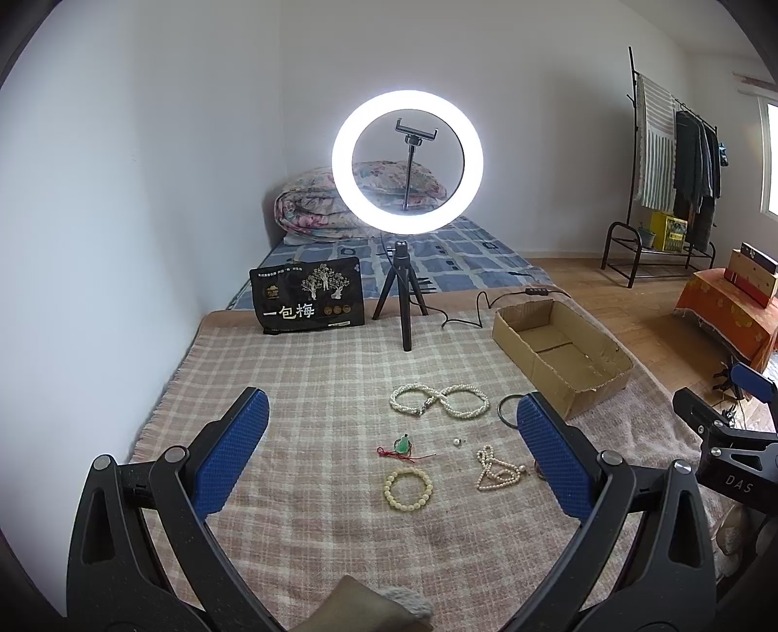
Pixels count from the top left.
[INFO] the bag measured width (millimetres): 146
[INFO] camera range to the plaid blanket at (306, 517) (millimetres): 279
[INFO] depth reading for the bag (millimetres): 604
